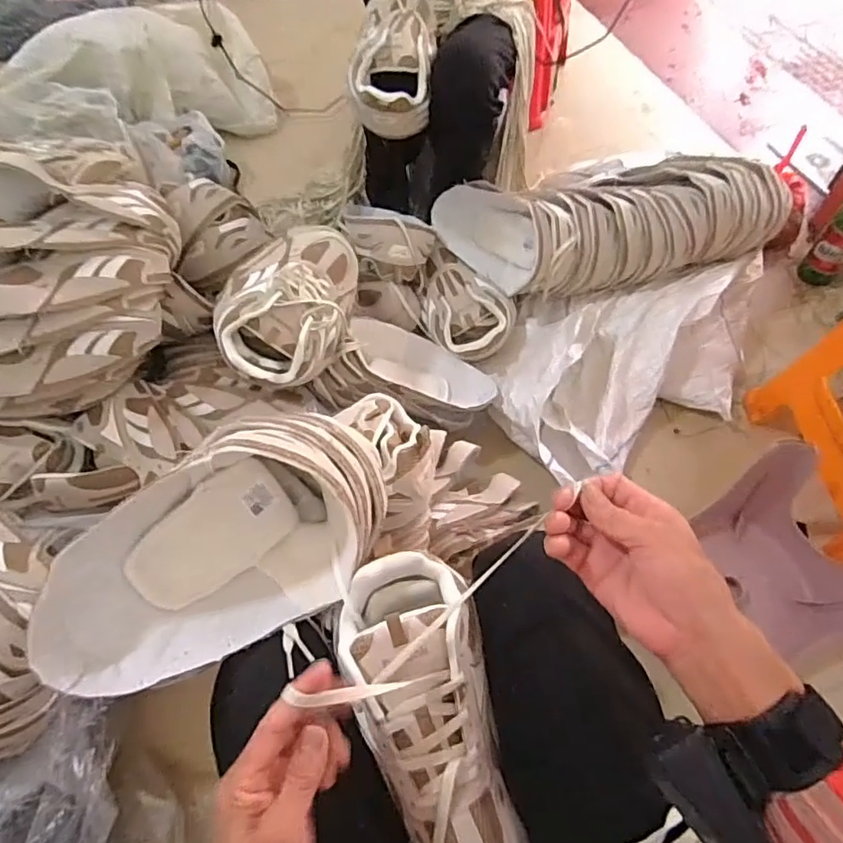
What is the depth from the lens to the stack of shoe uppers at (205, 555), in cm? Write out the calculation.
Opposite edges: (27, 639), (381, 465)
Physical span parallel to the image plane ≈ 31.6 cm
Apparent span = √((381 − 27)² + (639 − 465)²) = 394 px
Focal length ≈ 560 px
Depth = focal length × physical span / apparent span = 560 × 31.6 / 394 = 44.9 cm
